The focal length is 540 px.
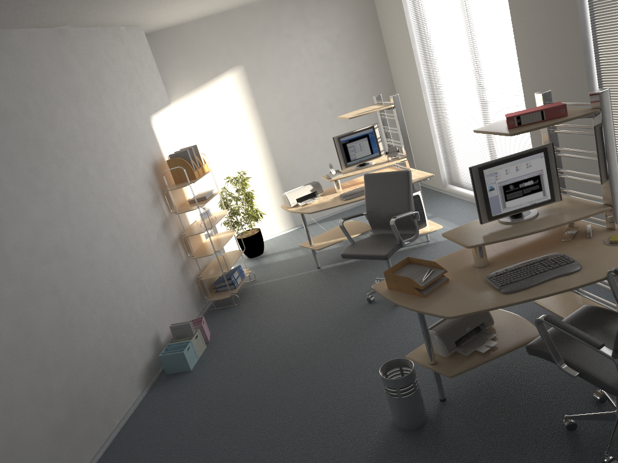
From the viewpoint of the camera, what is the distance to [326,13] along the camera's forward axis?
7018mm

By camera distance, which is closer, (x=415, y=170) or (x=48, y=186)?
(x=48, y=186)

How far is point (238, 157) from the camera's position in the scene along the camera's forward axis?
716 cm

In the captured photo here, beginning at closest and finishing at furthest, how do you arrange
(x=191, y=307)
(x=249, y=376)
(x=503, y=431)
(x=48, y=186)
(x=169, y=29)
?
(x=503, y=431) → (x=48, y=186) → (x=249, y=376) → (x=191, y=307) → (x=169, y=29)

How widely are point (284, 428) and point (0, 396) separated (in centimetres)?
174

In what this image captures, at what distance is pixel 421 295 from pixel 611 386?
3.47 feet

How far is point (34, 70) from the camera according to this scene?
160 inches

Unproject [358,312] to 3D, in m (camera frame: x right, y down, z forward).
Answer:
(0.44, 0.72, 4.74)

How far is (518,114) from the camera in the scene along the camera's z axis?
3.16 metres

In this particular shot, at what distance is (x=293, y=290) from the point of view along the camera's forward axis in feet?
18.4

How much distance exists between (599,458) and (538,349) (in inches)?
23.5

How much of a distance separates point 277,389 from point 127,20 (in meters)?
3.68

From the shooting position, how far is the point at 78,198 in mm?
4231

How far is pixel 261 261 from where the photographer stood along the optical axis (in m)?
6.72

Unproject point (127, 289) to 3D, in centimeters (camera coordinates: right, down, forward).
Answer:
(-155, 49, 458)

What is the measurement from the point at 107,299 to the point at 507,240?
10.0 feet

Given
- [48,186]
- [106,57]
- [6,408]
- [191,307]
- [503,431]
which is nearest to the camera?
[503,431]

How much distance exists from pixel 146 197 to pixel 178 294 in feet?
3.31

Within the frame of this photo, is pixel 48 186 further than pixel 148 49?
No

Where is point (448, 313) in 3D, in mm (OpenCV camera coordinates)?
(748, 438, 2866)

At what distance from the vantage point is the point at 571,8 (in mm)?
4026

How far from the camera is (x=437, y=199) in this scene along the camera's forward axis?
699 cm

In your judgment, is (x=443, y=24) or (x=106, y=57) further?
(x=443, y=24)
